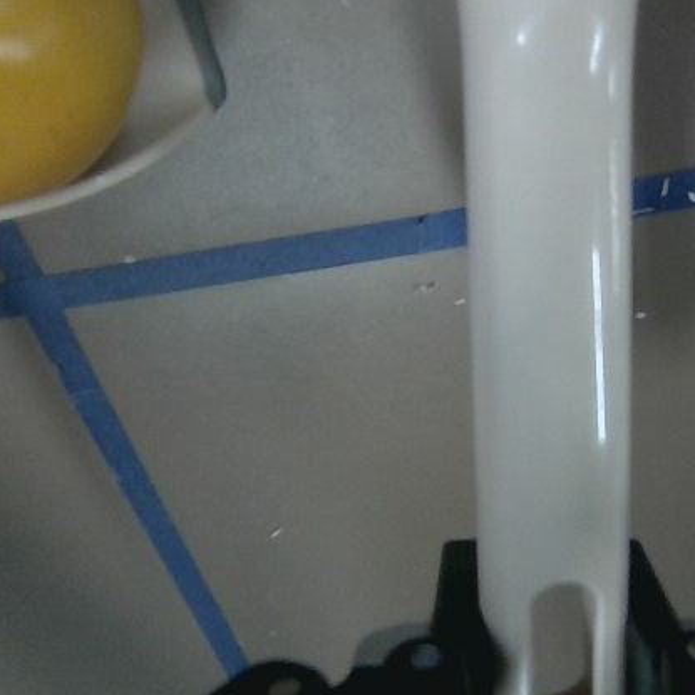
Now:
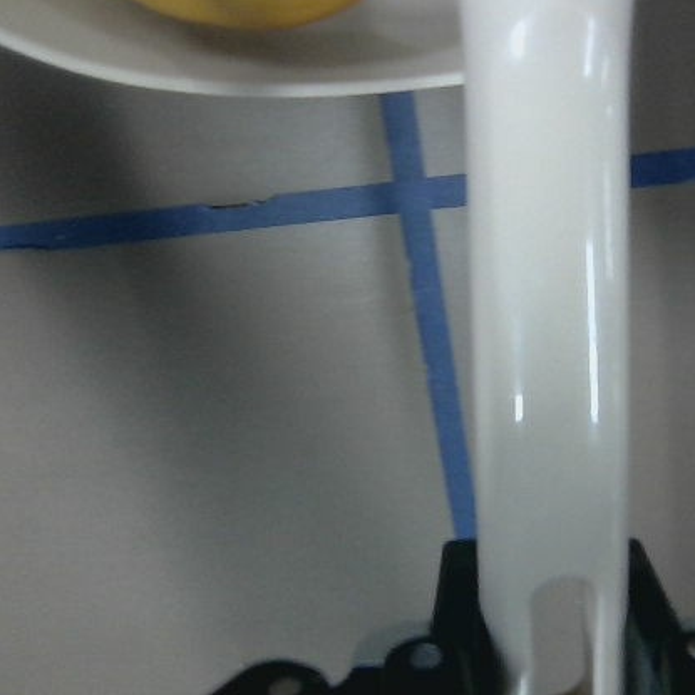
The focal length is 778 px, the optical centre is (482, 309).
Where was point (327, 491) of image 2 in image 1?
[41, 592]
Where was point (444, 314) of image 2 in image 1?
[113, 414]
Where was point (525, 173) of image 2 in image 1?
moved
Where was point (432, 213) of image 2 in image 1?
[65, 312]
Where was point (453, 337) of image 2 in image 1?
[131, 437]
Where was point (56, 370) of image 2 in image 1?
out of view
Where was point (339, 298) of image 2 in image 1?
out of view
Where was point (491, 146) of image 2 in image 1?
moved
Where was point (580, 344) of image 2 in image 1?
moved
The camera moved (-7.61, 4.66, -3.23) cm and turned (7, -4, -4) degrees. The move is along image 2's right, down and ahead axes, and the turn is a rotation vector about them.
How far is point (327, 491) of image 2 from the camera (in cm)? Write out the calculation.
Match in image 1: (41, 592)
Lens distortion: small
Without the rotation = (41, 592) rotated by (-7, 4, 4) degrees = (68, 661)
Shift in x = 68 − 327 = -259 px
Pixels from centre = 68 − 482 = -414 px
Depth = (focal length × move right − pixels from centre × move ahead) ÷ shift = (778 × (-7.61) − (-414) × (-3.23)) ÷ (-259) = (-5920.58 − 1337.22) ÷ (-259) = -7257.8 ÷ (-259) = 28.0 cm
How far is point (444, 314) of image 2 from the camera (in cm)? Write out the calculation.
Match in image 1: (113, 414)
Lens distortion: small
Without the rotation = (113, 414) rotated by (-7, 4, 4) degrees = (161, 484)
Shift in x = 161 − 444 = -283 px
Pixels from centre = 161 − 482 = -321 px
Depth = (focal length × move right − pixels from centre × move ahead) ÷ shift = (778 × (-7.61) − (-321) × (-3.23)) ÷ (-283) = (-5920.58 − 1036.83) ÷ (-283) = -6957.41 ÷ (-283) = 24.6 cm
